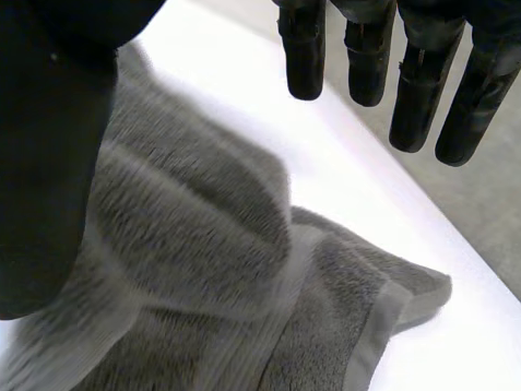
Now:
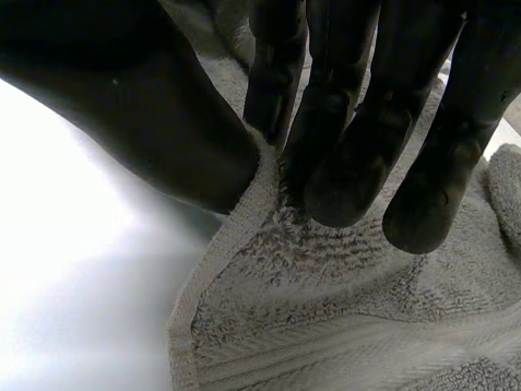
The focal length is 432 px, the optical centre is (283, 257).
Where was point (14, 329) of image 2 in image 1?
out of view
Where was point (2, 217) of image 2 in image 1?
out of view
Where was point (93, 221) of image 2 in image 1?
out of view
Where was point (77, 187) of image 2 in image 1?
out of view
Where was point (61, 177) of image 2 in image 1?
out of view
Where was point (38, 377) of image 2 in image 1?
out of view
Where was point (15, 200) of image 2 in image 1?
out of view
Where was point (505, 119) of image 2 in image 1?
[417, 185]
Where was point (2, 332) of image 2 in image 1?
out of view
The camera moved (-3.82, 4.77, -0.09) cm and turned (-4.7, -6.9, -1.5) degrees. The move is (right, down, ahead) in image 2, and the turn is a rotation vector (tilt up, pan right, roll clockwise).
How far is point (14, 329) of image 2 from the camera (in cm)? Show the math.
In image 1: out of view, so can't triangulate
Depth ~ 13.2 cm
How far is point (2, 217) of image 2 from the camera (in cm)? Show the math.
In image 1: out of view, so can't triangulate
Depth ~ 15.0 cm
